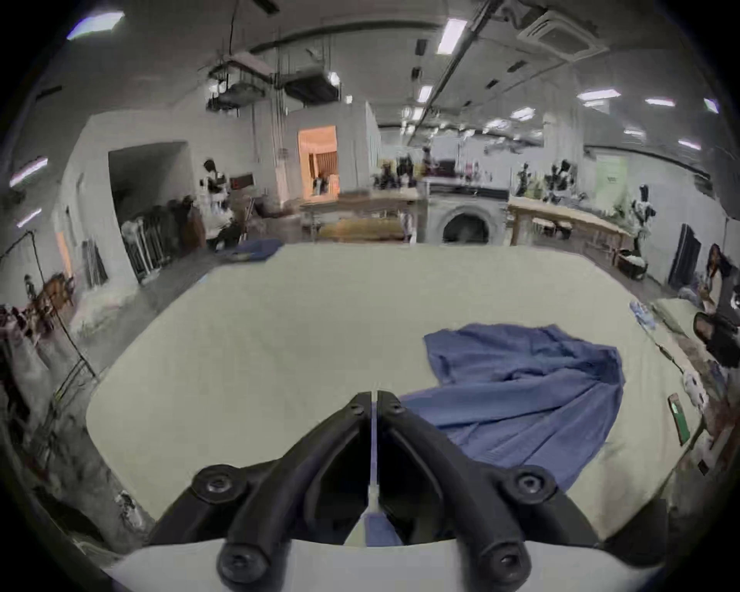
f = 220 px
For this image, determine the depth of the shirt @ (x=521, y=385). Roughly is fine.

It's 30 centimeters away.

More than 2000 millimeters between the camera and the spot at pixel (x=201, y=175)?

Yes.

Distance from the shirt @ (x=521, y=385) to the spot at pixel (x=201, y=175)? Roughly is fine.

That's roughly 548 centimeters.

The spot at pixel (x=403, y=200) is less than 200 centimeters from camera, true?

Yes.

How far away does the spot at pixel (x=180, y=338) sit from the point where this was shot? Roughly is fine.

Approximately 44 centimeters.

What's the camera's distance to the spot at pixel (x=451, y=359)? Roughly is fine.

The depth is 37 centimeters.

